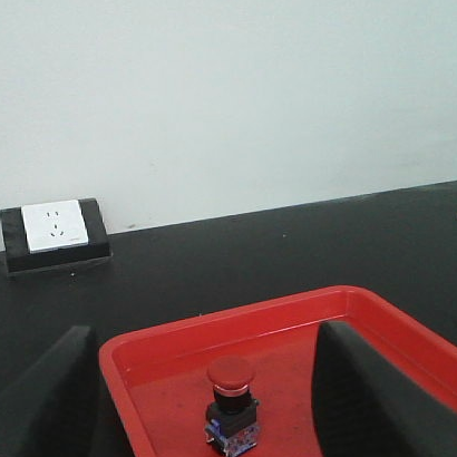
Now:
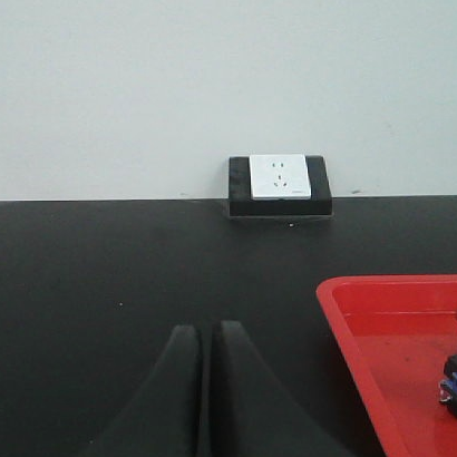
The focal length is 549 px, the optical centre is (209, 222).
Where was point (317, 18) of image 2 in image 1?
[70, 71]
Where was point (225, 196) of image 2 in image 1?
[2, 249]
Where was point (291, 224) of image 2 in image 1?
[72, 273]
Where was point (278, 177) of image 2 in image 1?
[54, 227]
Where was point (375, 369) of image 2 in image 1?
[153, 423]
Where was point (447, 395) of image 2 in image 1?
[210, 436]
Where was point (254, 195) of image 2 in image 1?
[31, 249]
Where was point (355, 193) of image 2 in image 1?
[130, 227]
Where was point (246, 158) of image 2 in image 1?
[19, 210]
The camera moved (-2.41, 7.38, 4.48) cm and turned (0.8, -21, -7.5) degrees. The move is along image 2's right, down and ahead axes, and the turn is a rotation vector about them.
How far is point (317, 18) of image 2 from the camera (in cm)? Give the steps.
In image 1: (70, 71)
Lens distortion: small
With the camera's turn undone = (70, 71) rotated by (-0.8, 21, 7.5) degrees = (294, 78)
Disparity in y = 78 − 18 = 60 px
Pixels from centre = 78 − 222 = -144 px
Depth = (focal length × move down − pixels from centre × move ahead) / disparity = (549 × 7.38 − (-144) × 4.48) / 60 = (4051.62 − (-645.12)) / 60 = 4696.74 / 60 = 78.3 cm
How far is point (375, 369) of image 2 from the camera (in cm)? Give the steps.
In image 1: (153, 423)
Lens distortion: small
With the camera's turn undone = (153, 423) rotated by (-0.8, 21, 7.5) degrees = (330, 440)
Disparity in y = 440 − 369 = 71 px
Pixels from centre = 440 − 222 = 218 px
Depth = (focal length × move down − pixels from centre × move ahead) / disparity = (549 × 7.38 − 218 × 4.48) / 71 = (4051.62 − 976.64) / 71 = 3074.98 / 71 = 43.3 cm
